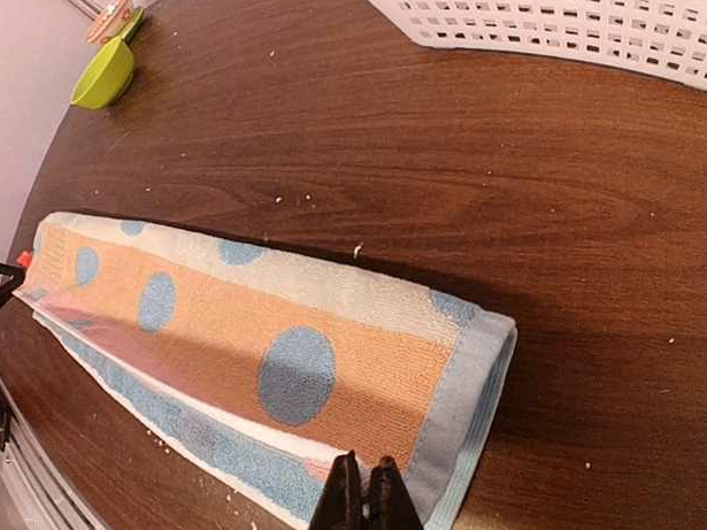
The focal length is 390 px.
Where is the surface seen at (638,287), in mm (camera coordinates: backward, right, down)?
(-131, 118, 10)

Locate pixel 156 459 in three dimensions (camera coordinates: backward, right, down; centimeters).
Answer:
(-21.6, -13.2, 13.0)

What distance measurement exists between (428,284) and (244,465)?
13.5cm

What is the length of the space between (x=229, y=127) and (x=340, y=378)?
0.212m

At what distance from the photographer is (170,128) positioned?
32.5 cm

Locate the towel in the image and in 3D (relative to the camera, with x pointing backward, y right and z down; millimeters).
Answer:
(274, 336), at (-193, -40, 36)

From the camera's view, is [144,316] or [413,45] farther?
[144,316]

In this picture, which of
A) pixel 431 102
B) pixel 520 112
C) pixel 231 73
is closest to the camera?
pixel 520 112

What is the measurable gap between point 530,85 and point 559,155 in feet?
0.156

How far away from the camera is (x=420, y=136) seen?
200mm

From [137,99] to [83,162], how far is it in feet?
0.395

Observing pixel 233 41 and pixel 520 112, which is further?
pixel 233 41

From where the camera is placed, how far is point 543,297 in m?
0.149

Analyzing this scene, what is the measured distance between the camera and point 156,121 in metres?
0.346

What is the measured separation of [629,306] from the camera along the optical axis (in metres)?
0.131

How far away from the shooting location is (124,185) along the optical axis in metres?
0.336

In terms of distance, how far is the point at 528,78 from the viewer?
181 mm

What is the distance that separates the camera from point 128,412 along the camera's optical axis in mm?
241
